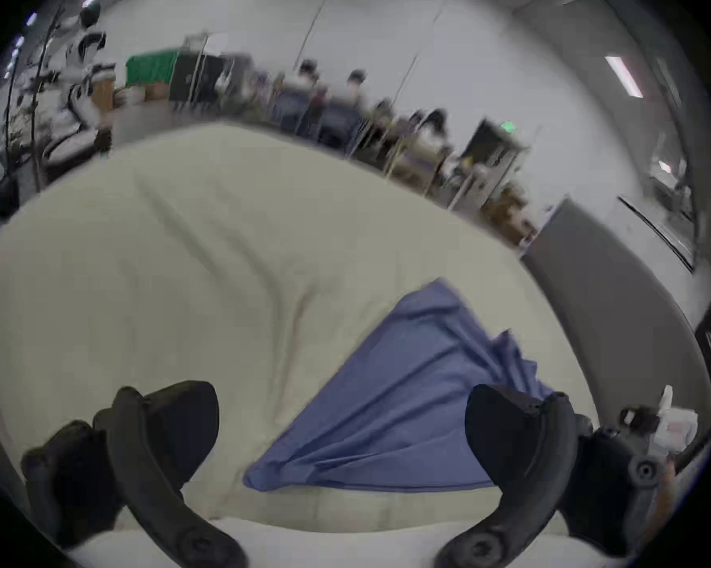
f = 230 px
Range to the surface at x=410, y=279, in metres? 0.586 m
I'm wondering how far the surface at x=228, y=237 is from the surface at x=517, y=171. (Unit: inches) 283.4 in
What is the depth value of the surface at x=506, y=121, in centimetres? 404.2 cm
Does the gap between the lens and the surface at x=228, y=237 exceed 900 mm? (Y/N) N
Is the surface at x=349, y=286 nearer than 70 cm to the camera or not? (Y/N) Y
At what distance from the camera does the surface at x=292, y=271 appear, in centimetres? 42.2 cm
